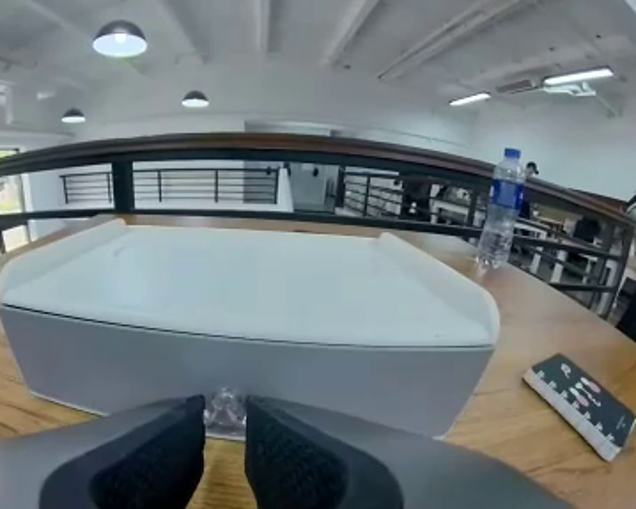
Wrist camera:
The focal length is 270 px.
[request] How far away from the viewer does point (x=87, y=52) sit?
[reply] 301.8 cm
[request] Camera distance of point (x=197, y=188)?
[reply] 554.6 cm
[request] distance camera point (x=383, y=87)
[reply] 562.9 cm
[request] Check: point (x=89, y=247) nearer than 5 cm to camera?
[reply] nope
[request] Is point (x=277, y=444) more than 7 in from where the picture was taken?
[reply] nope
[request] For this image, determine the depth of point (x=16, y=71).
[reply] 225.1 cm
